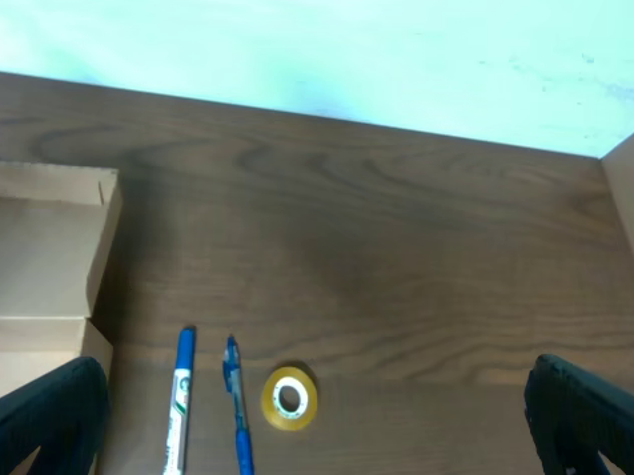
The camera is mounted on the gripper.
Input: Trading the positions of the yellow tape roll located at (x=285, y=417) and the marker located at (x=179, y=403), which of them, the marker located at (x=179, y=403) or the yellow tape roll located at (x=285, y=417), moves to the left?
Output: the yellow tape roll
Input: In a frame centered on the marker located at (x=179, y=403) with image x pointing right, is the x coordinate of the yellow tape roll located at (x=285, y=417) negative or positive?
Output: positive
